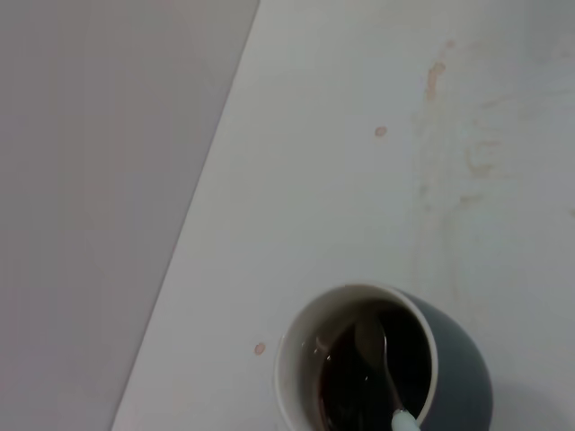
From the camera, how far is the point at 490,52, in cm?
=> Roughly 38.9cm.
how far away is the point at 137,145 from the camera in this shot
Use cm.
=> Roughly 43.7cm.
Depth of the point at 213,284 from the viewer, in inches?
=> Roughly 17.1in.
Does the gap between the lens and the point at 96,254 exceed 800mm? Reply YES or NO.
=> NO.
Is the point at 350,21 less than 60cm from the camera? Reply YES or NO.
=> YES.
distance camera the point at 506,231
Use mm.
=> Roughly 327mm.
